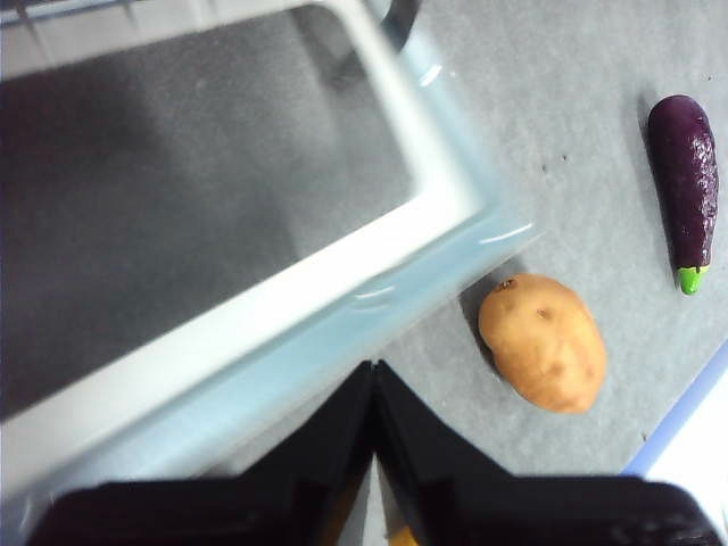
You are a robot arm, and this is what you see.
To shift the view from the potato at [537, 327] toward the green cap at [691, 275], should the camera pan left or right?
Right.
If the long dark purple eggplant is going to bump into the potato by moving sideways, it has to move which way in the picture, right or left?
Left.
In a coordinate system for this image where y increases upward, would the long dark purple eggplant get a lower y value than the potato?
No.
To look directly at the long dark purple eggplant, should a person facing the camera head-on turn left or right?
Left.
